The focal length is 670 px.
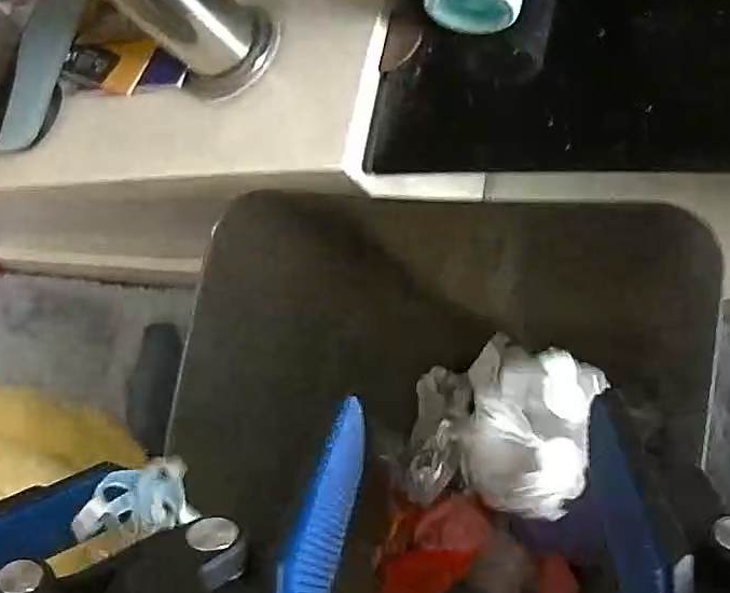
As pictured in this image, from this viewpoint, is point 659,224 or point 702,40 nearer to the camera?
point 659,224

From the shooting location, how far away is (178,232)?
403mm

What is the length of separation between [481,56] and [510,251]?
91mm

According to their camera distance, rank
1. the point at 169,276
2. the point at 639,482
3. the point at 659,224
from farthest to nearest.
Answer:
the point at 169,276
the point at 659,224
the point at 639,482

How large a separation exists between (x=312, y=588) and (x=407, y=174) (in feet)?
0.632

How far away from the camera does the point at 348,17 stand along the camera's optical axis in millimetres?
280

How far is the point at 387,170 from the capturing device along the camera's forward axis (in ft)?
0.852

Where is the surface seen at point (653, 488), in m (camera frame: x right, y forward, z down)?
(0.040, 0.086, 0.028)

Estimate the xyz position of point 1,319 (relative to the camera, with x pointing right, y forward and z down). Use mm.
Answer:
(-436, 709, 34)

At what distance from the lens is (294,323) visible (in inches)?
12.13

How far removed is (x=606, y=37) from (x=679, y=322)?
0.121 meters

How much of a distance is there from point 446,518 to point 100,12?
1.177 feet

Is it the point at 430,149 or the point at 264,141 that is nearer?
the point at 430,149

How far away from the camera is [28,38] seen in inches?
15.22

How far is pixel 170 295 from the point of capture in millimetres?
582

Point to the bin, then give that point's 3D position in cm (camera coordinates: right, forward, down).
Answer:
[277,294], at (-3.9, 29.3, 0.0)

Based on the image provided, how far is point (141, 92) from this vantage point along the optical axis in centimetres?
32.6

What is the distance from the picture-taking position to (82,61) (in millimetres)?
352
